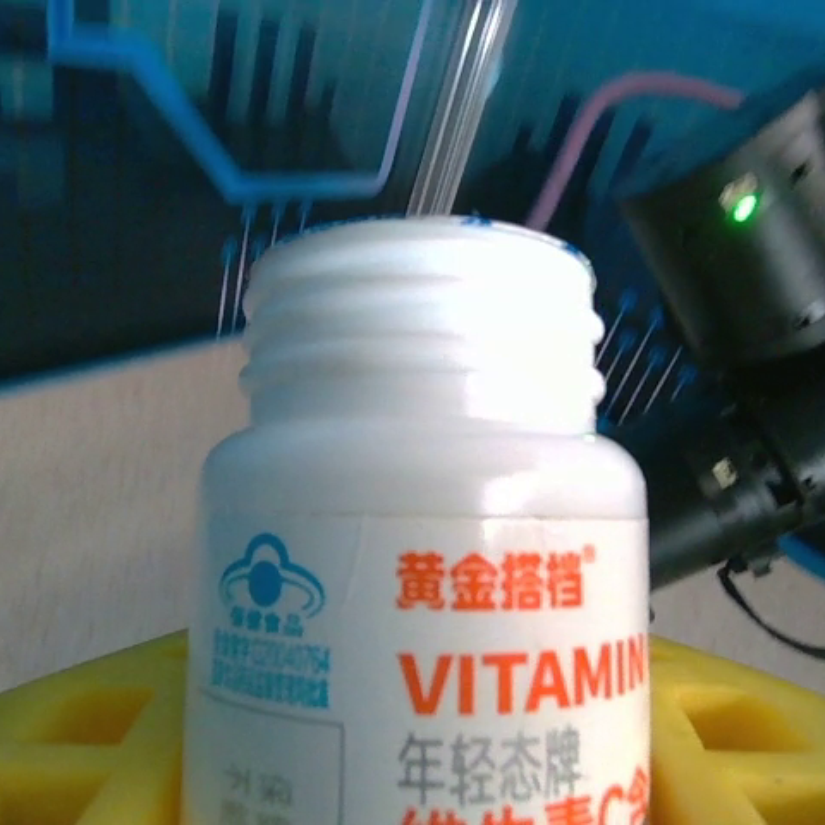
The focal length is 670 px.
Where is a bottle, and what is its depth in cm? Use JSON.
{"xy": [430, 568], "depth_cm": 5.1}
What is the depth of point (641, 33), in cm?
64.2
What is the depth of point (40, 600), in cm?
38.7
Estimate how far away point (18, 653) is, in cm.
35.7
